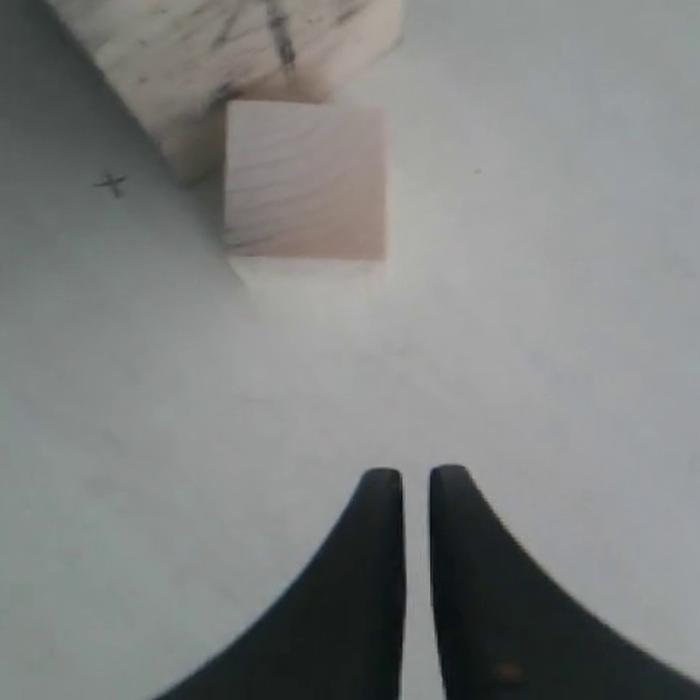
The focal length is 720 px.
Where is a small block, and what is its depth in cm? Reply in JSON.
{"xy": [306, 178], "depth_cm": 17.2}
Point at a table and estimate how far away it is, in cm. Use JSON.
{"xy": [640, 292], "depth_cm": 21.5}
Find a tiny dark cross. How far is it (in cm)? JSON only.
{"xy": [113, 184], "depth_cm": 20.8}
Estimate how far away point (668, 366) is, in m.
0.212
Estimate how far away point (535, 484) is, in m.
0.205
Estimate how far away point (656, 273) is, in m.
0.216
